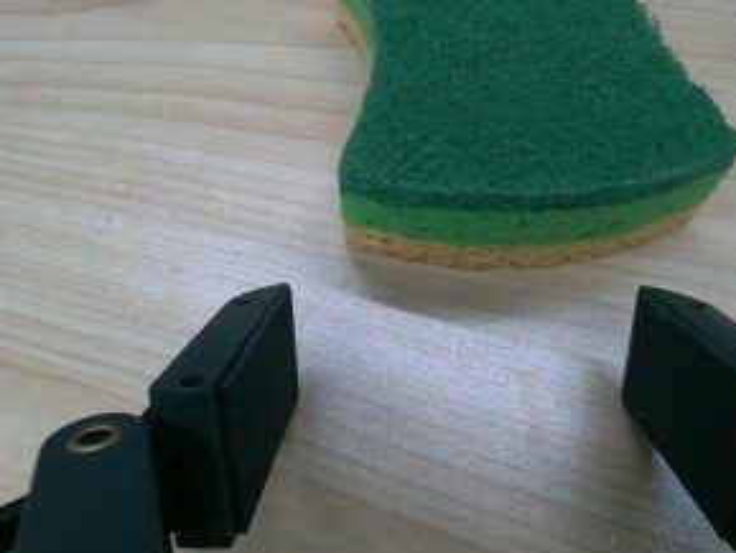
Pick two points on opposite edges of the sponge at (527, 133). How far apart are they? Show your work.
Actual size ≈ 7.2 cm
Endpoints: (352, 133), (734, 133)
Apparent size = 734 − 352 = 382 px
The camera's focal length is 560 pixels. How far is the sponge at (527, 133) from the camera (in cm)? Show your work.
Distance from the camera = focal length × actual size ÷ apparent size = 560 × 7.2 ÷ 382 = 10.6 cm
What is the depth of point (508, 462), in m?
0.101
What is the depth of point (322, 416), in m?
0.105
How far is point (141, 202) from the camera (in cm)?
12.9
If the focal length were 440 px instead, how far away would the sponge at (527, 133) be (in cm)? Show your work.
Distance from the camera = focal length × actual size ÷ apparent size = 440 × 7.2 ÷ 382 = 8.3 cm
